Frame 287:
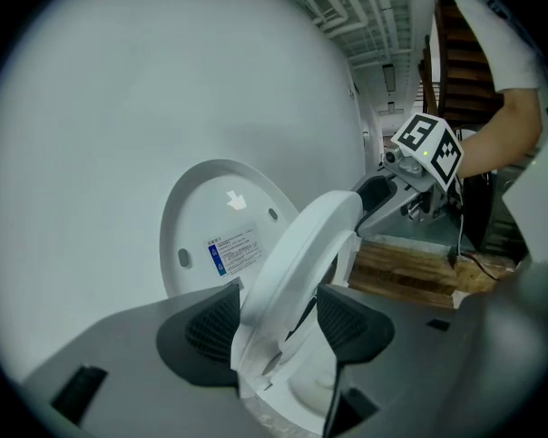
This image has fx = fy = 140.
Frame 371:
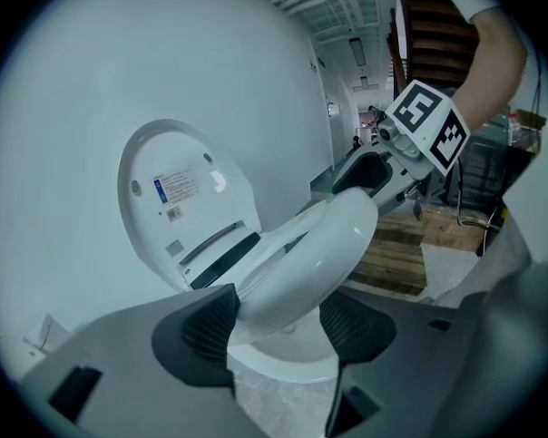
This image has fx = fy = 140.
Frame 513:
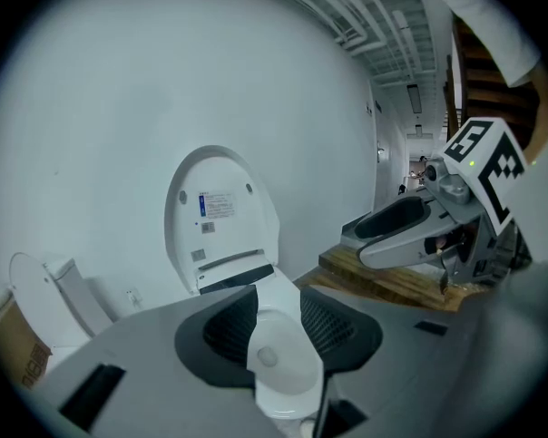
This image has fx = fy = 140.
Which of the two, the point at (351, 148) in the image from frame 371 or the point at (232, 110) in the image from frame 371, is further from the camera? point at (351, 148) in the image from frame 371
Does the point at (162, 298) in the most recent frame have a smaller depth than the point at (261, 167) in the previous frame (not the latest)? Yep.
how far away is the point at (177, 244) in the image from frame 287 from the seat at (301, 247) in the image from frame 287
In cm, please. 29
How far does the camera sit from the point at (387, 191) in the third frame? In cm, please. 223
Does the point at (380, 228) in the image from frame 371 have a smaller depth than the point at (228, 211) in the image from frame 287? Nope.
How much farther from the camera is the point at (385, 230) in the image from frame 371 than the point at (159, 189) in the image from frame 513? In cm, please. 34
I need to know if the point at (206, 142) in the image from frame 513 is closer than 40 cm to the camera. Nope.
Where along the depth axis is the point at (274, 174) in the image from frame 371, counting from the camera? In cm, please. 90
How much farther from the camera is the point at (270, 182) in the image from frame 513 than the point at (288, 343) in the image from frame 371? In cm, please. 31
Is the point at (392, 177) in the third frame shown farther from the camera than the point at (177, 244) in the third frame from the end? Yep.
